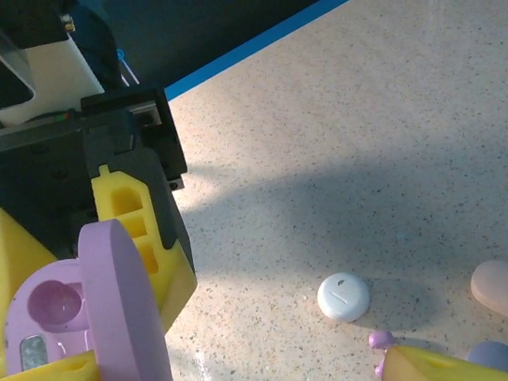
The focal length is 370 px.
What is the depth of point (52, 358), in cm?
11.1
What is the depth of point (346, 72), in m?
0.554
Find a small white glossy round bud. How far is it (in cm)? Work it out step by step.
Location: (343, 296)
Opposite edges: (317, 297), (369, 297)
Apparent size = 369 - 317 = 52 px
Real size: about 4.9 cm
Depth = focal length * real size / apparent size = 370 * 4.9 / 52 = 34.9 cm
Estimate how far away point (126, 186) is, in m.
0.132
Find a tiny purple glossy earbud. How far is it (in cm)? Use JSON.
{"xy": [381, 340], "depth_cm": 32.4}
